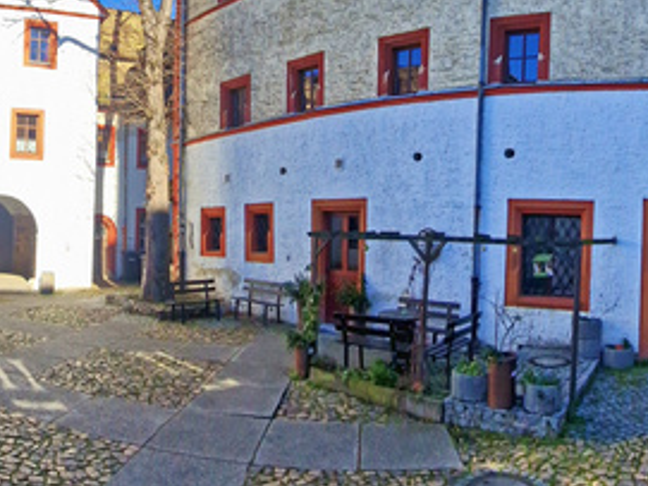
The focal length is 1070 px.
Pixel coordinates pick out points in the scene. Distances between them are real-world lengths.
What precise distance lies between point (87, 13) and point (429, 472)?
2218cm

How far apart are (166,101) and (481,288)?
10.8m

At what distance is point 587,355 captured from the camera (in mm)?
13918

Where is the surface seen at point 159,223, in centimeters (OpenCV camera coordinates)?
(-256, -41, 2414)

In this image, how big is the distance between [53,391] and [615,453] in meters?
6.53

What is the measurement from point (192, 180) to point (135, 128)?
18.8ft

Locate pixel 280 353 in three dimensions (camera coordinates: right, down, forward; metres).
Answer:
(-0.32, 1.48, 16.61)

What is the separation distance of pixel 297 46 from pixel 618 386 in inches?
379

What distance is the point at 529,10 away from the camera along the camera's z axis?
15.4 metres

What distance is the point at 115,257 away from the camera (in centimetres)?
3096

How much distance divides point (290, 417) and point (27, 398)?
291 centimetres

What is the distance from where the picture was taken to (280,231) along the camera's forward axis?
20.5 meters

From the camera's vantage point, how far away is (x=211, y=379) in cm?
1463

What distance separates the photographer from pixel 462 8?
16.3m

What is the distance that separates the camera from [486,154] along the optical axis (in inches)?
621

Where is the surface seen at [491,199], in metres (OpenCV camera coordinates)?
(2.26, -0.54, 15.78)

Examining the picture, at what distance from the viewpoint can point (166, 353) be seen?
55.2 feet

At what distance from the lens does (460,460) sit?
406 inches
